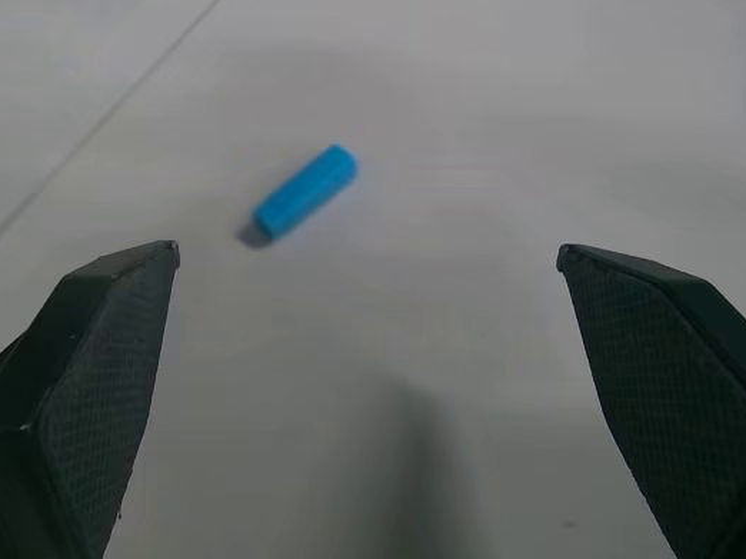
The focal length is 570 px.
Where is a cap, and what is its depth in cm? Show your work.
Location: (305, 189)
Endpoints: (258, 229), (350, 156)
Span in pixels = sqrt((350 - 258)**2 + (229 - 156)**2) = 117 px
Real span ~ 3.3 cm
Distance = focal length * real span / span in pixels = 570 * 3.3 / 117 = 16.1 cm
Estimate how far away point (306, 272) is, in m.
0.145
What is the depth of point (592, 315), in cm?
9.0
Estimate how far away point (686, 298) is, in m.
0.071
